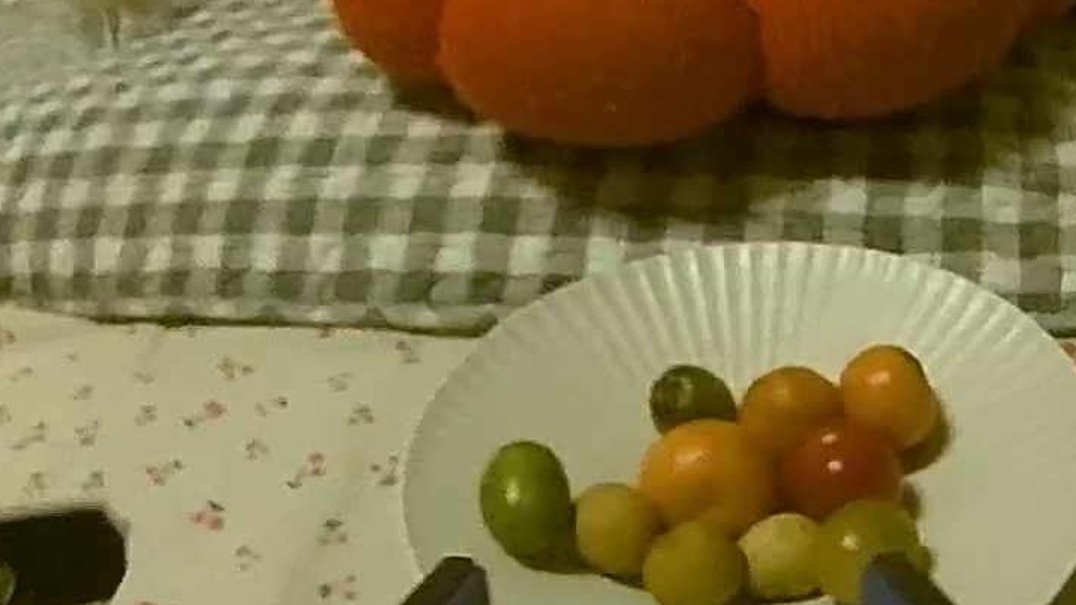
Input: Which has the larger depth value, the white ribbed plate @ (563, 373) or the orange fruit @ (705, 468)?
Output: the white ribbed plate
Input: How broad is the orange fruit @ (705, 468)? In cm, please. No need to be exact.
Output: 3 cm
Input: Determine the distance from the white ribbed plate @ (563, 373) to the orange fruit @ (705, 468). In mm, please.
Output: 81 mm
